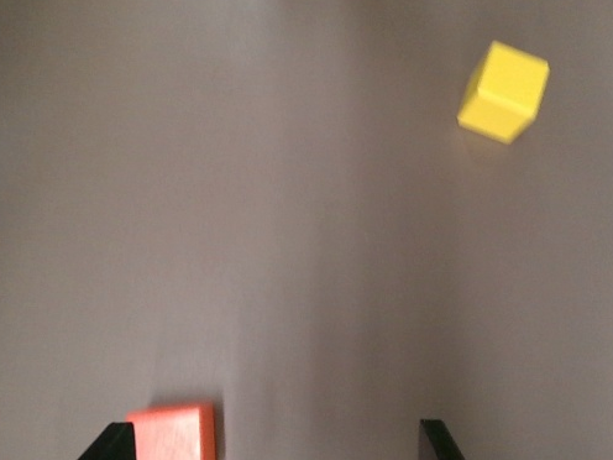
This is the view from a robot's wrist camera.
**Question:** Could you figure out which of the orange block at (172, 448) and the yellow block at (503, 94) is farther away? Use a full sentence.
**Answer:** Of the orange block at (172, 448) and the yellow block at (503, 94), the more remote from the camera is the yellow block.

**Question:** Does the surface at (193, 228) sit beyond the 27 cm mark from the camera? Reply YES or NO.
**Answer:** YES

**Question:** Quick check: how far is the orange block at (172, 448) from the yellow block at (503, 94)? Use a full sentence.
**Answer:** Going straight from the orange block at (172, 448) to the yellow block at (503, 94) covers 34.2 cm.

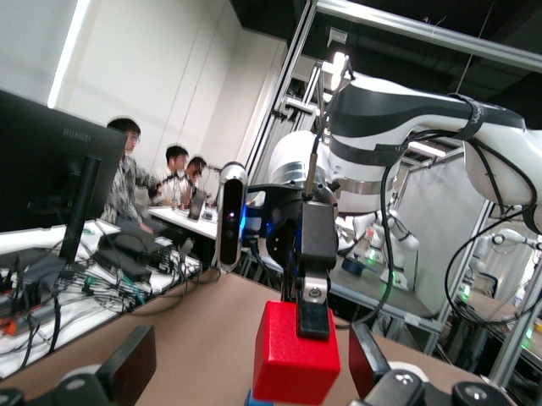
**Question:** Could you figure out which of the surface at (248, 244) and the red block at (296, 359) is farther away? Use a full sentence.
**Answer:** Of the surface at (248, 244) and the red block at (296, 359), the more remote from the camera is the surface at (248, 244).

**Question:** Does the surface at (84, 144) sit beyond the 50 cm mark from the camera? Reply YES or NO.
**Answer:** YES

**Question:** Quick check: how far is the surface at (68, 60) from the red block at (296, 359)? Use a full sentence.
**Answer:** Going straight from the surface at (68, 60) to the red block at (296, 359) covers 316.7 cm.

